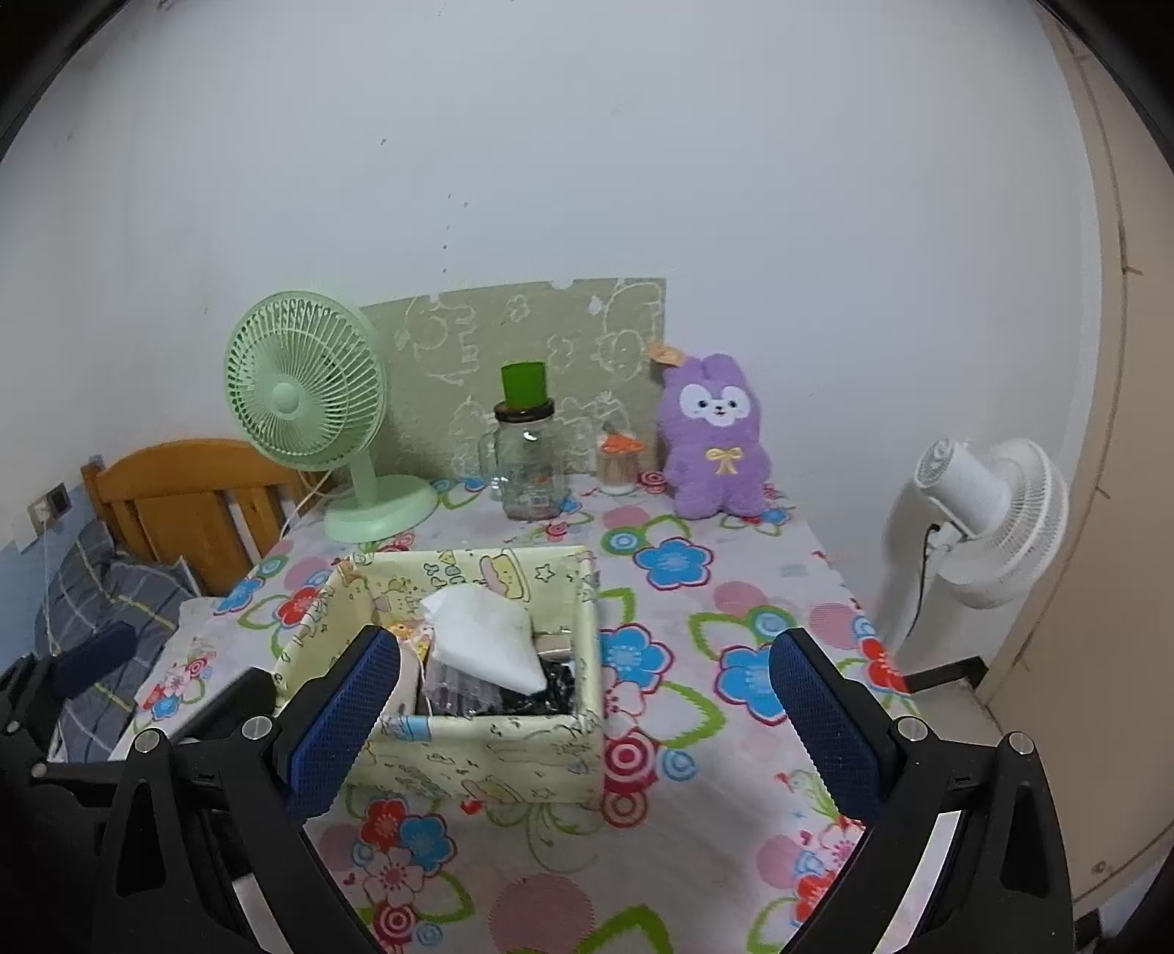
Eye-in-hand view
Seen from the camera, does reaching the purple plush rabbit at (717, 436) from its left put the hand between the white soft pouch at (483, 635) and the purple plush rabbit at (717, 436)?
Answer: yes
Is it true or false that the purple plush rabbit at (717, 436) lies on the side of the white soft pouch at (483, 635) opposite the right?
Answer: false
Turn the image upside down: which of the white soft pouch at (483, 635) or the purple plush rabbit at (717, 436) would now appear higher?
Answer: the white soft pouch
